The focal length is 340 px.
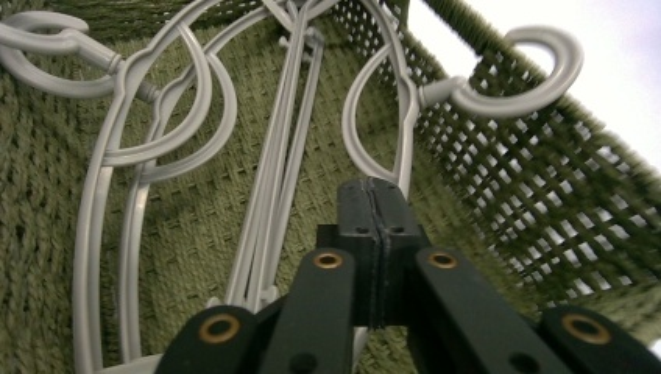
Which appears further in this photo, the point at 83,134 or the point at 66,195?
the point at 83,134

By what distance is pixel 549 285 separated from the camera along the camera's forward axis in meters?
0.218

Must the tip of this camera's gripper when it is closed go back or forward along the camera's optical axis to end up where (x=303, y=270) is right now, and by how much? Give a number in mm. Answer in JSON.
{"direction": "back", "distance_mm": 45}

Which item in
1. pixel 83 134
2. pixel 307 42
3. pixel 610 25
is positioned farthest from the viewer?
pixel 610 25

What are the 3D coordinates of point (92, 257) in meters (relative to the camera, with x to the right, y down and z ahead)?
(-0.116, 0.034, 0.164)

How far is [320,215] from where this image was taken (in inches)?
9.73

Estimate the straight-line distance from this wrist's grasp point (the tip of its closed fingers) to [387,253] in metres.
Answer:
0.034

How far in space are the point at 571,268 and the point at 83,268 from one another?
10.30 inches

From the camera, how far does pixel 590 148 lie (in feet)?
0.535

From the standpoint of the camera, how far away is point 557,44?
0.589ft

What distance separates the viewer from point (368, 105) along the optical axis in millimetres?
310

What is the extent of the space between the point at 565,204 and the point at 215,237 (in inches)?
8.37

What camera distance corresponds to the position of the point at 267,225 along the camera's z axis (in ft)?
0.760

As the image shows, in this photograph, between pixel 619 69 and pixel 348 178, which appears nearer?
pixel 348 178

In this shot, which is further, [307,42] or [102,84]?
[307,42]

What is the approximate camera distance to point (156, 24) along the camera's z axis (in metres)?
0.317

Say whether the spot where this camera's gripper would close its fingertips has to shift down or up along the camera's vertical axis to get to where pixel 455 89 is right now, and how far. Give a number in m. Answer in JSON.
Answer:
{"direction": "up", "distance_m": 0.064}

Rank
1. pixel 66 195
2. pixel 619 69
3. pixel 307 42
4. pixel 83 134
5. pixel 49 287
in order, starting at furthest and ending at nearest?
pixel 619 69 → pixel 307 42 → pixel 83 134 → pixel 66 195 → pixel 49 287

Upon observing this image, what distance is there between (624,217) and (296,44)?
0.269m

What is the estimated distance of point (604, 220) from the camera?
17.0 cm

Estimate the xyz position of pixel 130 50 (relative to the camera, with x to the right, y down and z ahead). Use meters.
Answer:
(-0.184, -0.125, 0.308)

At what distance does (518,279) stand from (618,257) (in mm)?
72

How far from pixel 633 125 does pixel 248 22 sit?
0.405 m

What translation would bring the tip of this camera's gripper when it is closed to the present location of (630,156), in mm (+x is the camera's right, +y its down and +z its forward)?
(124, -21, 36)

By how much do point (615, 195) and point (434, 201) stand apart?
11.9 cm

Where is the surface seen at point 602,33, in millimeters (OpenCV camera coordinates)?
(364, -206, 450)

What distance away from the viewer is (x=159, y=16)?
0.314 meters
